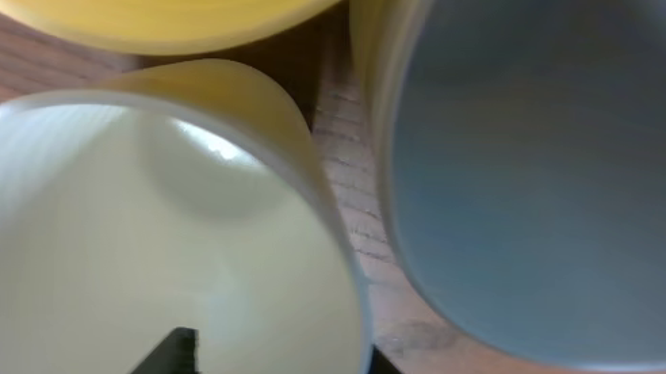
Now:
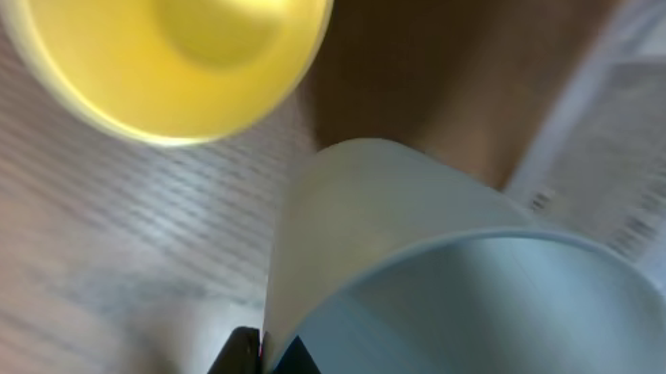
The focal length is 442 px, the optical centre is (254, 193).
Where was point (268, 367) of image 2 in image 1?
on the gripper
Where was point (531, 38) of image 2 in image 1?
out of view
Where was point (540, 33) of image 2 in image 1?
out of view
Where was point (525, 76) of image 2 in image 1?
out of view
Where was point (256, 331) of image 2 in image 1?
on the gripper
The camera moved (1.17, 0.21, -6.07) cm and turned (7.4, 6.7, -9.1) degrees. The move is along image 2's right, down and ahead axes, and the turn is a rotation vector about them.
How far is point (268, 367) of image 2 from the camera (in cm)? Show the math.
In image 1: it moves with the camera, so can't triangulate
Estimated depth: about 7.3 cm
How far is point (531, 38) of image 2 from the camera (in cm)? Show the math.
In image 1: out of view, so can't triangulate
Estimated depth: about 17.5 cm
